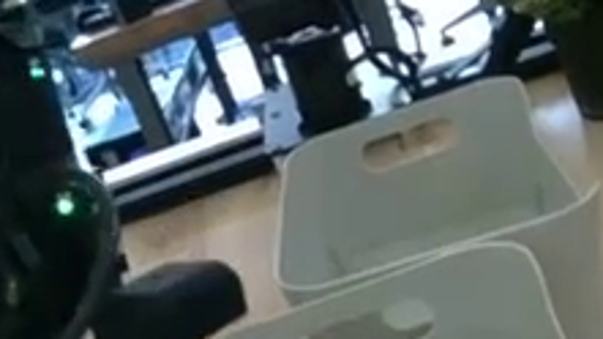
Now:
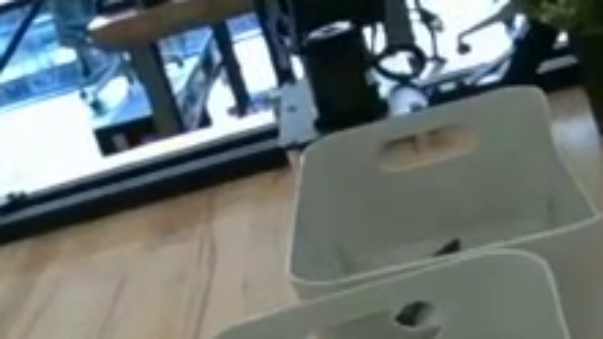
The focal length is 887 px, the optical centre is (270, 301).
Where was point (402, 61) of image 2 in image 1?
[381, 60]
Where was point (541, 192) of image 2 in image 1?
[529, 181]
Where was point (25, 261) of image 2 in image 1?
hidden
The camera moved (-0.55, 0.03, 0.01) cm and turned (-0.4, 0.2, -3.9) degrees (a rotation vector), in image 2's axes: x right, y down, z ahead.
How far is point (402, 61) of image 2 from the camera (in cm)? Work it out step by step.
In image 1: (381, 60)
Lens distortion: small
Corrected for the turn = (381, 60) rotated by (0.4, -0.2, 3.9) degrees = (394, 61)
Disparity in x = 394 − 402 = -8 px, too small to triangulate
Depth by eye ≈ 78.4 cm
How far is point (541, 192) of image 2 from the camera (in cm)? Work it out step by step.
In image 1: (529, 181)
Lens distortion: small
Corrected for the turn = (529, 181) rotated by (0.4, -0.2, 3.9) degrees = (534, 193)
Disparity in x = 534 − 541 = -7 px, too small to triangulate
Depth by eye ≈ 52.7 cm
